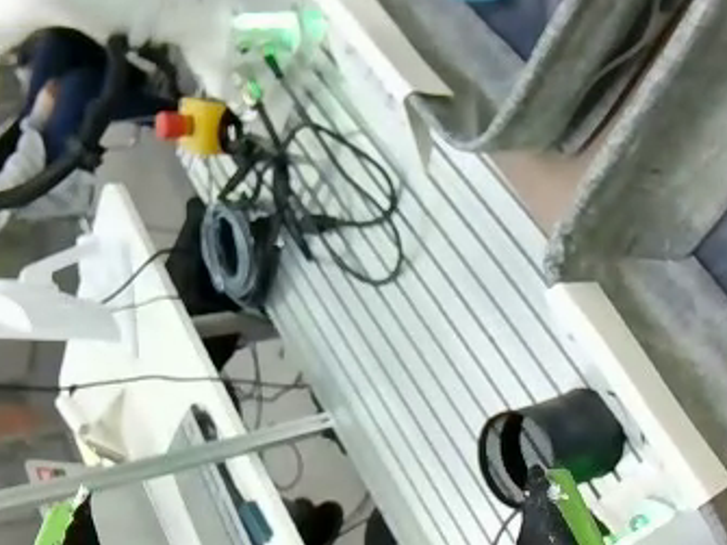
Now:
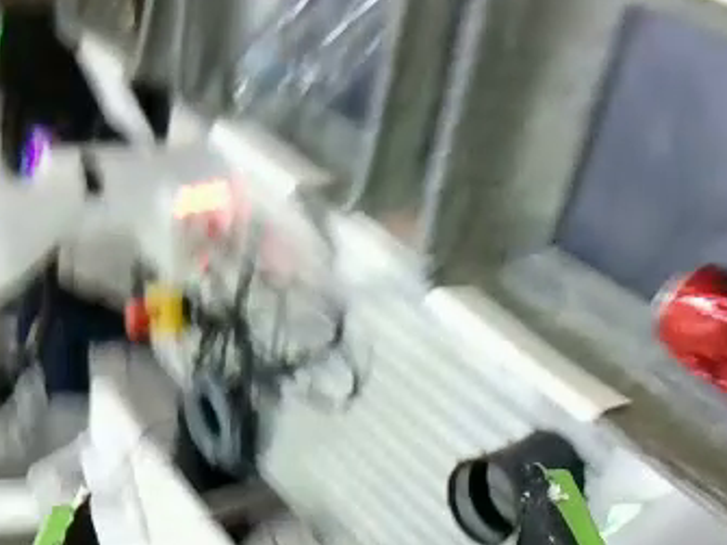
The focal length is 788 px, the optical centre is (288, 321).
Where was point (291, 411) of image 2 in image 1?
[319, 272]
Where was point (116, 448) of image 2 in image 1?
[121, 260]
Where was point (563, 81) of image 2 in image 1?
out of view
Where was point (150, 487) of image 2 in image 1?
[152, 313]
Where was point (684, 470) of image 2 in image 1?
out of view
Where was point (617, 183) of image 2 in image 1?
out of view
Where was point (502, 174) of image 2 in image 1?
[663, 169]
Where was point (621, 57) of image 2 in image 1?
out of view
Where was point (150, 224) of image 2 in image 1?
[203, 34]
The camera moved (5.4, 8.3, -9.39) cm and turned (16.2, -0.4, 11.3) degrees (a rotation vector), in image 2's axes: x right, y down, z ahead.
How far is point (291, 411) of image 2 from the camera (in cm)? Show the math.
Same point in image 1: (319, 272)
Lens distortion: small
Corrected for the turn = (319, 272) rotated by (-16.2, 0.4, -11.3) degrees = (337, 490)
Shift in y = 490 − 411 = 79 px
Pixels from centre = 490 − 321 = 169 px
Depth = (focal length × move down − pixels from centre × move ahead) ÷ shift = (788 × 8.3 − 169 × (-9.39)) ÷ 79 = (6540.4 − (-1586.91)) ÷ 79 = 8127.31 ÷ 79 = 102.9 cm
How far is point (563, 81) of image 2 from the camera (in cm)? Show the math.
Same point in image 1: out of view, so can't triangulate
Depth ≈ 44.6 cm
